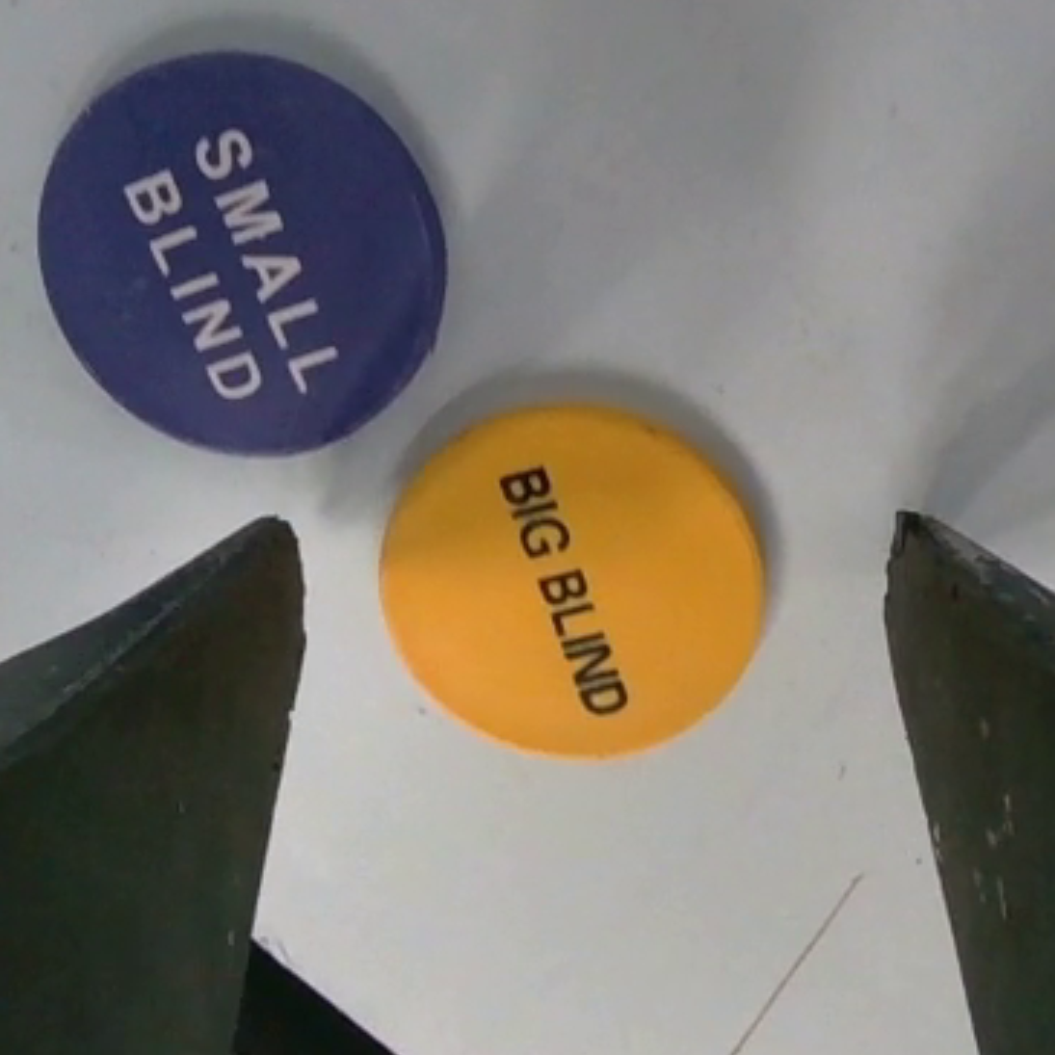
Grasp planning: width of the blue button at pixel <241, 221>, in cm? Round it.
5 centimeters
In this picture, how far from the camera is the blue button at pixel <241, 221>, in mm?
142 millimeters
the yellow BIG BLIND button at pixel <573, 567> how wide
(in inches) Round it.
2 inches
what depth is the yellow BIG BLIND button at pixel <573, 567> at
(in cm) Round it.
15 centimeters
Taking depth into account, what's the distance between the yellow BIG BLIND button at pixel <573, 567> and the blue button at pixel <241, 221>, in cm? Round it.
6 centimeters
